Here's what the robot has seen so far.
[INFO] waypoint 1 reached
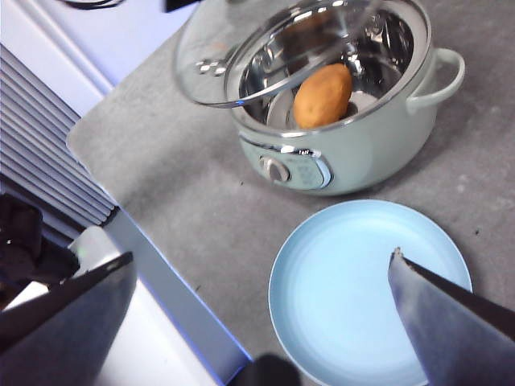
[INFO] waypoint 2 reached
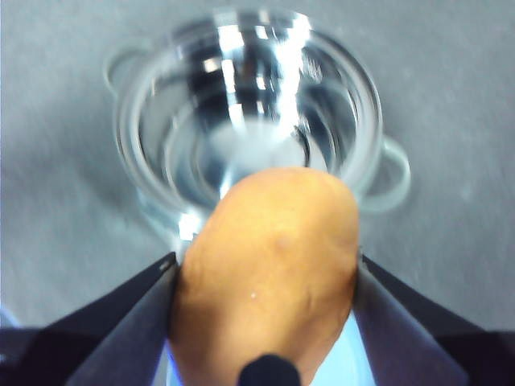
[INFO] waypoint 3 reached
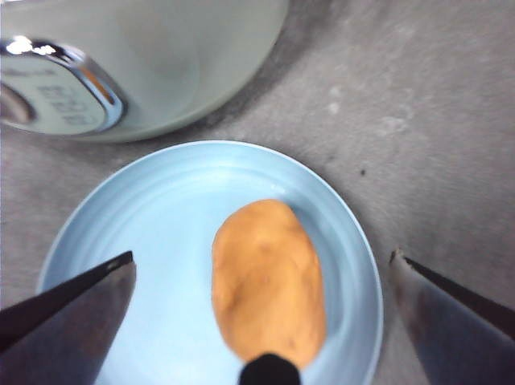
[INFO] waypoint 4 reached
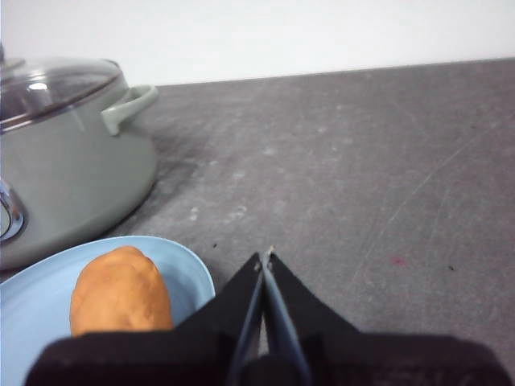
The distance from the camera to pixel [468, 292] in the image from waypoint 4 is 250 mm.
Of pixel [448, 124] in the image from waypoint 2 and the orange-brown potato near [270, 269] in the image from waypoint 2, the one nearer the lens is the orange-brown potato near [270, 269] in the image from waypoint 2.
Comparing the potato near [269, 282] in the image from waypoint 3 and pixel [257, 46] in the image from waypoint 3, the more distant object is pixel [257, 46] in the image from waypoint 3.
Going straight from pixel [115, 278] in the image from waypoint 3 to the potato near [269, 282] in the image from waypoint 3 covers 81 mm.
